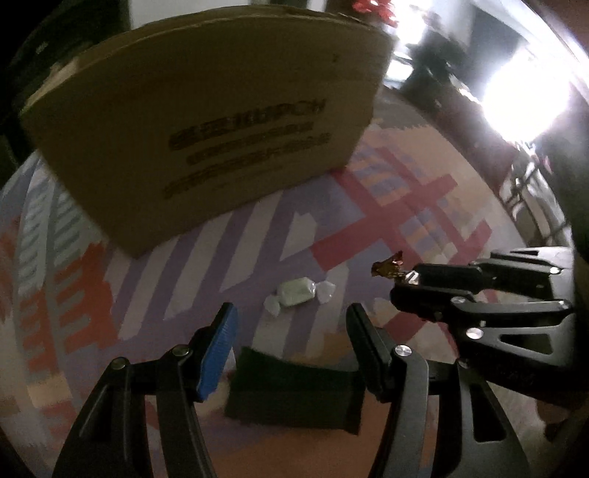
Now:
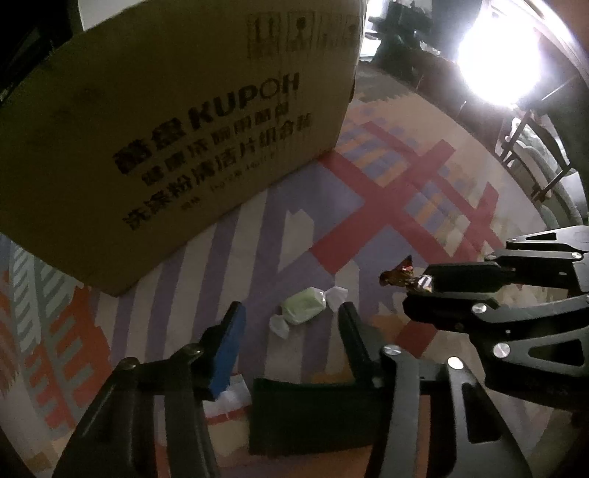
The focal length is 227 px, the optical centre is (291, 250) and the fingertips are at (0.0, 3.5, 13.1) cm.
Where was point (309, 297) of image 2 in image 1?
[302, 285]
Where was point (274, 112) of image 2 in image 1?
[300, 127]
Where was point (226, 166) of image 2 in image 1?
[253, 164]
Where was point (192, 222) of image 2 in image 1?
[214, 205]
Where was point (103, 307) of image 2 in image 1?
[114, 265]
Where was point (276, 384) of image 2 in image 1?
[261, 356]
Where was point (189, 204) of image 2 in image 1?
[215, 188]
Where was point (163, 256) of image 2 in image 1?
[182, 229]
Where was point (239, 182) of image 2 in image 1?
[260, 179]
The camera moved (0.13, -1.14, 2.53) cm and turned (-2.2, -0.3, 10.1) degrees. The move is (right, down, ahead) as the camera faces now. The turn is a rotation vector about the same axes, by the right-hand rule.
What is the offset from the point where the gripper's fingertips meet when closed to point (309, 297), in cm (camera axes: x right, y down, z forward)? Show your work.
Match in image 1: (302, 285)
Lens distortion: small
With the camera's turn undone = (302, 285) rotated by (2.2, 0.3, -10.1) degrees = (308, 274)
Shift in y = 274 - 297 = -23 px
Pixels from centre = 274 - 250 = 24 px
Depth = (focal length × move down - pixels from centre × move ahead) / shift = (227 × (-1.14) - 24 × 2.53) / (-23) = (-258.78 - 60.72) / (-23) = -319.5 / (-23) = 13.9 cm
Right of the camera = (x - centre x) × depth / focal length = (309 - 291) × 13.9 / 227 = 1.1 cm
Down from the camera = (y - centre y) × depth / focal length = (297 - 250) × 13.9 / 227 = 2.9 cm
From the fingertips = (right, down, depth) - fingertips = (1.1, 2.9, 13.9) - (0.0, 3.5, 13.1) = (1.1, -0.6, 0.8) cm
Would closing now pinch that exact spot? maybe
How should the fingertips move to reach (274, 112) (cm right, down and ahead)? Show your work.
Match in image 1: (300, 127)
Lens distortion: too large to triangulate
Depth by eye ≈ 11.2 cm
Right of the camera ≈ -1.0 cm
Down from the camera ≈ -7.9 cm
From the fingertips = (right, down, depth) - fingertips = (-1.0, -7.9, 11.2) - (0.0, 3.5, 13.1) = (-1.0, -11.4, -1.9) cm
Would closing now pinch that exact spot? no
